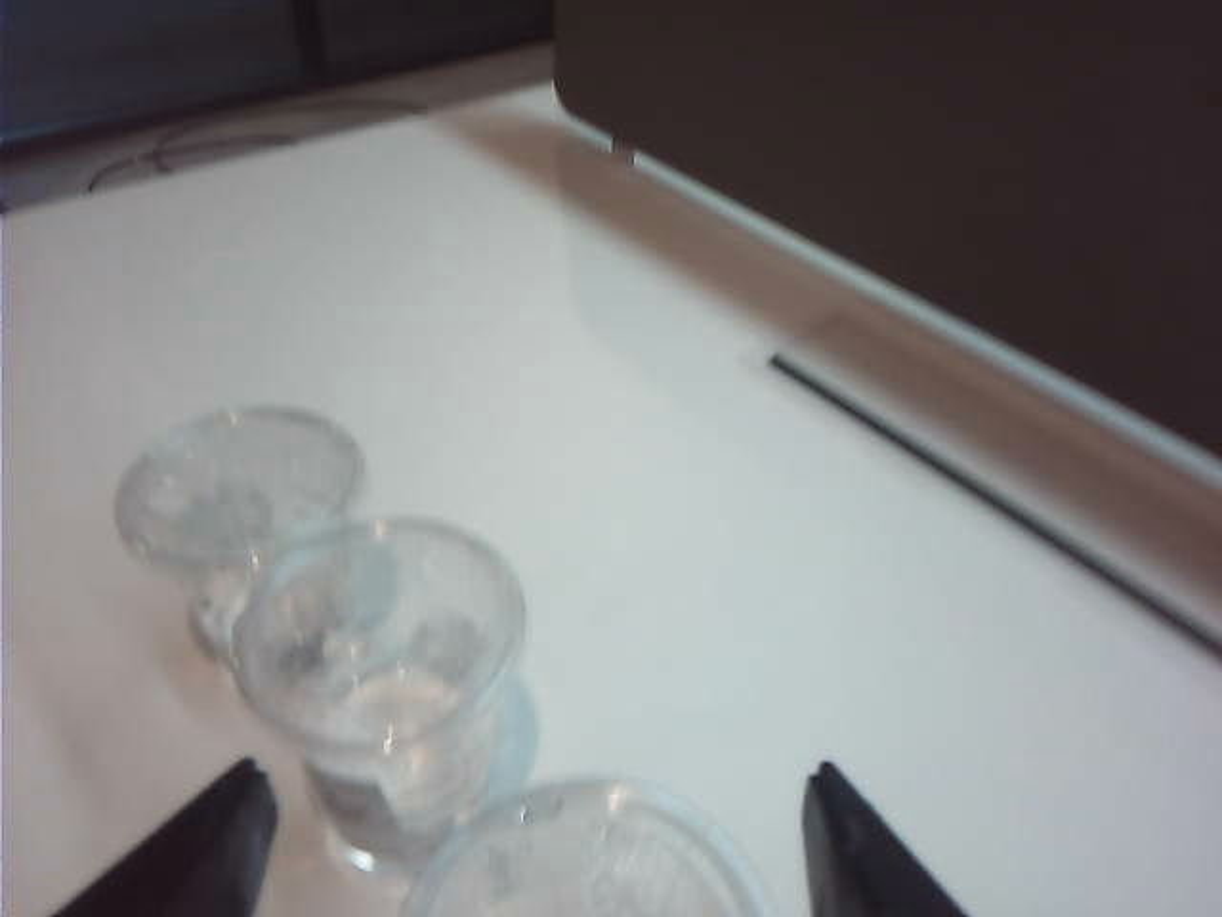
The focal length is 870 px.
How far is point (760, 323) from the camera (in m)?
0.657
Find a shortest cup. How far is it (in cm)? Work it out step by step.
Location: (379, 631)
Edge pixels: (292, 743), (522, 600)
Apparent size = √((522 - 292)² + (743 - 600)²) = 271 px
True size ≈ 8.2 cm
Distance from the camera = focal length · true size / apparent size = 870 · 8.2 / 271 = 26.3 cm
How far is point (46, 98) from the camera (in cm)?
206.5
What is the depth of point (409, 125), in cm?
88.8
